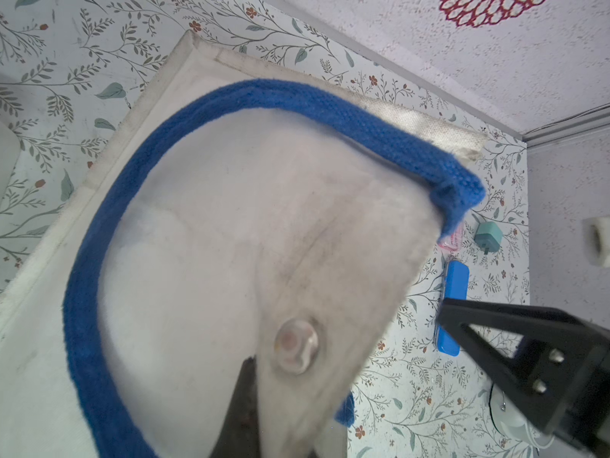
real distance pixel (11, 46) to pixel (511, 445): 99 cm.
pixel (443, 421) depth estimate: 50 cm.
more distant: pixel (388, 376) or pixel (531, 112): Pixel (531, 112).
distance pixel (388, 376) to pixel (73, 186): 51 cm.
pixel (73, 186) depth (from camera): 24 cm.
